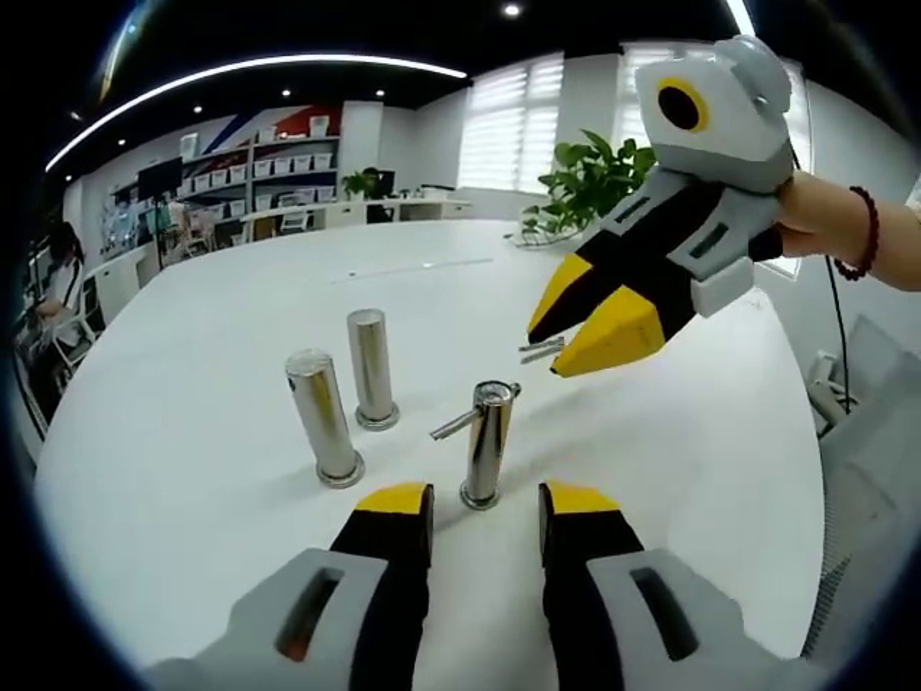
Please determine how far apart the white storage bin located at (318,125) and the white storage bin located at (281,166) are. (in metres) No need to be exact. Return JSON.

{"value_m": 0.92}

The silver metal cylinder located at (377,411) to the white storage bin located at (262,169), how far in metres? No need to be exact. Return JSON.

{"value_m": 5.45}

